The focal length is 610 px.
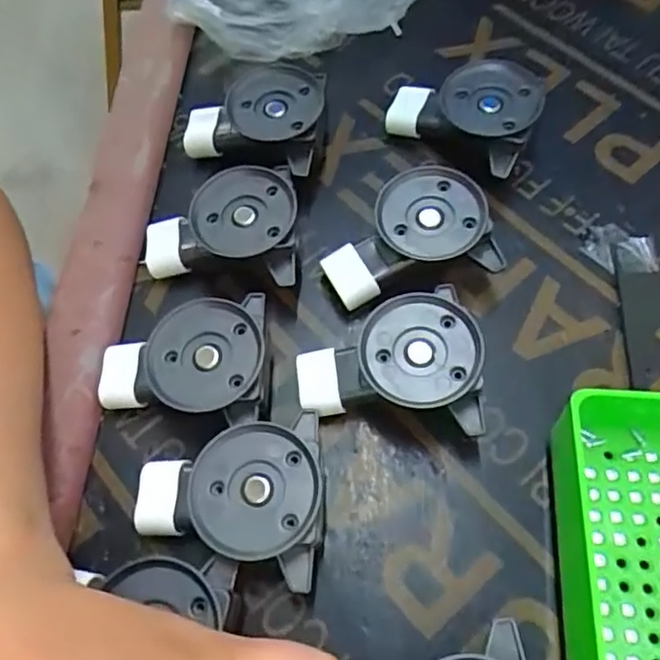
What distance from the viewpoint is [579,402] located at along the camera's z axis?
0.633 feet

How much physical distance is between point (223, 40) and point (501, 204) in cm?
15.5

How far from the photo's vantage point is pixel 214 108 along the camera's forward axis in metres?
0.285

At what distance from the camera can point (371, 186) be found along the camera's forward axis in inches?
11.04

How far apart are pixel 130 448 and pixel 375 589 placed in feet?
0.341

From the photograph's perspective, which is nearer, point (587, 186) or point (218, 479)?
point (218, 479)

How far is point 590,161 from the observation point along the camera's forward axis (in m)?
0.284

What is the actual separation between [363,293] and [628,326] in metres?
0.107

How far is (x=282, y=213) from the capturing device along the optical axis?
24.3cm

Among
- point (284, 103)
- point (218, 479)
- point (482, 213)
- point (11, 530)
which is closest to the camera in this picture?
point (11, 530)

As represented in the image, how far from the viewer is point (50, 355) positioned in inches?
9.39

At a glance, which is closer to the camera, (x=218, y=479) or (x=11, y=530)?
(x=11, y=530)

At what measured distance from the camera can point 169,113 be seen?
30.0 centimetres

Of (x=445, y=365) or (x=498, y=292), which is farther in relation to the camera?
(x=498, y=292)

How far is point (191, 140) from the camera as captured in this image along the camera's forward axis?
285mm

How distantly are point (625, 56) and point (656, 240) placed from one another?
0.117m

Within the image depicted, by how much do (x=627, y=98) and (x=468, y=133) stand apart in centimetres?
10.5

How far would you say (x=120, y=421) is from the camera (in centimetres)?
23.8

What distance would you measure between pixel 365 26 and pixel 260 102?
7.8cm

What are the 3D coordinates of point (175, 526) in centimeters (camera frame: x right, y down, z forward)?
(-5.2, 6.7, 20.7)

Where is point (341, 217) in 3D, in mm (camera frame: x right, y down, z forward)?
(5, -51, 274)

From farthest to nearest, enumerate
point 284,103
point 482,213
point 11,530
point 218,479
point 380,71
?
point 380,71 → point 284,103 → point 482,213 → point 218,479 → point 11,530

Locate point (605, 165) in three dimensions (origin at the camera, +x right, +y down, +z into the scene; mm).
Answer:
(125, -75, 278)
